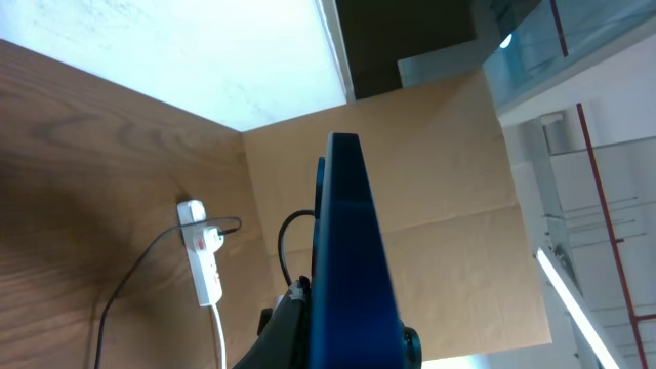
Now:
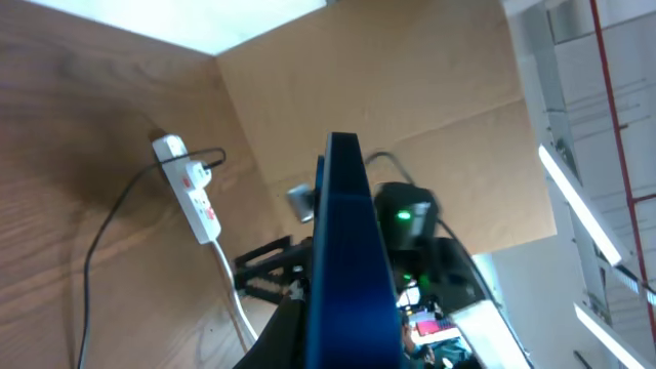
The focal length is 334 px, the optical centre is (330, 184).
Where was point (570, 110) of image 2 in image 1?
[567, 218]
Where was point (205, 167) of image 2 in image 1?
[220, 233]
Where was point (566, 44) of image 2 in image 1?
[561, 156]
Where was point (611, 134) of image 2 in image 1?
[608, 246]
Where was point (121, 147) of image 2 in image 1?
[152, 205]
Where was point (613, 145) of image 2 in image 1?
[611, 257]
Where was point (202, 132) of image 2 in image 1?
[220, 199]
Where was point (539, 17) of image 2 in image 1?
[536, 131]
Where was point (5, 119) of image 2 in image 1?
[71, 173]
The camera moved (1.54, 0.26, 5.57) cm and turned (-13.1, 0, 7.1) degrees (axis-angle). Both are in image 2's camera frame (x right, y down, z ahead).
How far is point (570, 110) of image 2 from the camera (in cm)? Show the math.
Match in image 1: (567, 218)
Lens distortion: small
Without the rotation = (567, 218) rotated by (13.1, 0, -7.1) degrees = (568, 111)
Disparity in x = 568 - 570 = -2 px, too small to triangulate
Estimated depth ≈ 281.3 cm
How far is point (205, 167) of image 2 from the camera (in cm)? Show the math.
Match in image 1: (220, 233)
Lens distortion: small
Without the rotation = (220, 233) rotated by (13.1, 0, -7.1) degrees = (223, 169)
Disparity in x = 223 - 205 = 18 px
Pixels from centre = 223 - 330 = -107 px
Depth = (focal length · move right - pixels from centre · move ahead) / disparity = (334 · 1.54 - (-107) · 5.57) / 18 = (514.36 - (-595.99)) / 18 = 1110.35 / 18 = 61.7 cm
